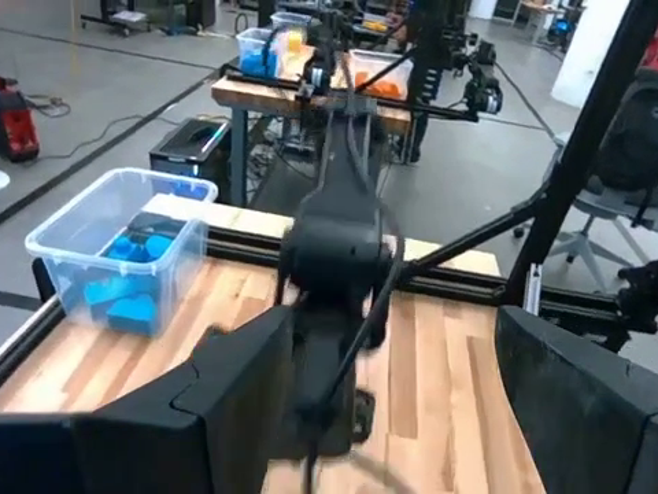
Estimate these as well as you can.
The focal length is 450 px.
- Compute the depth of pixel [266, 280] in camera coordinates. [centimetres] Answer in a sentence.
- From the viewpoint of this photo, pixel [266, 280] is 82 centimetres away.
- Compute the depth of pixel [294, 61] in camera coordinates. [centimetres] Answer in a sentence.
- From the viewpoint of this photo, pixel [294, 61] is 209 centimetres away.
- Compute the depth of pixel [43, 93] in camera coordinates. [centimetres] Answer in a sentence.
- From the viewpoint of this photo, pixel [43, 93] is 377 centimetres away.
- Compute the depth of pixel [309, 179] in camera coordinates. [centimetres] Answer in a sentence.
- From the viewpoint of this photo, pixel [309, 179] is 273 centimetres away.
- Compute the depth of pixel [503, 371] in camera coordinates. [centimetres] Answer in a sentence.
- From the viewpoint of this photo, pixel [503, 371] is 10 centimetres away.
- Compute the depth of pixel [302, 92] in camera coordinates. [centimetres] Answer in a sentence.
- From the viewpoint of this photo, pixel [302, 92] is 176 centimetres away.
